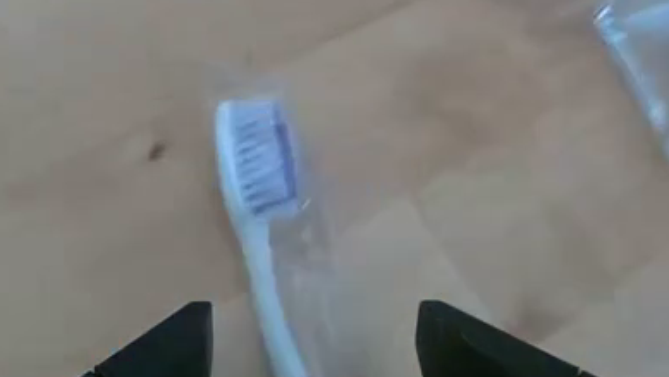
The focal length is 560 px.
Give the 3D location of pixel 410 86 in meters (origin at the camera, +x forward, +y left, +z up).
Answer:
(0.153, -0.019, 0.027)

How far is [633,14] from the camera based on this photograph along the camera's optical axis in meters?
0.184

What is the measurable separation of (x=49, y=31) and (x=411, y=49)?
3.74 inches

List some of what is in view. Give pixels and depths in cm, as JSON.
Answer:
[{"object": "purple toothbrush", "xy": [265, 234], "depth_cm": 12.5}]

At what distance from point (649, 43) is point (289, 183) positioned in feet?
0.396

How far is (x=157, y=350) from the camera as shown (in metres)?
0.078

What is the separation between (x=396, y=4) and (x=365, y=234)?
2.77 inches

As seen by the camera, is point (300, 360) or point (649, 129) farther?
point (649, 129)

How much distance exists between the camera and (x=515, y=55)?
0.167 meters

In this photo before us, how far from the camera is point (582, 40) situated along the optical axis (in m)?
0.175

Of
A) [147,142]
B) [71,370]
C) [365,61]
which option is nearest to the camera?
[71,370]

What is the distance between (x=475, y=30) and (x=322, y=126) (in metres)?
0.058

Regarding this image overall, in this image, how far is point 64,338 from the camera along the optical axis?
0.349 ft

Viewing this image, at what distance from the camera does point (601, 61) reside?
174 millimetres

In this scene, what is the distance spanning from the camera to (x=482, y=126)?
0.507ft

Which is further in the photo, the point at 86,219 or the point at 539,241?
the point at 539,241

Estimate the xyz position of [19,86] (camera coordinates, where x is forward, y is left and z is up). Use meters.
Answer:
(0.125, 0.075, 0.024)

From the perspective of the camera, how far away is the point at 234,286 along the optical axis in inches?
4.73
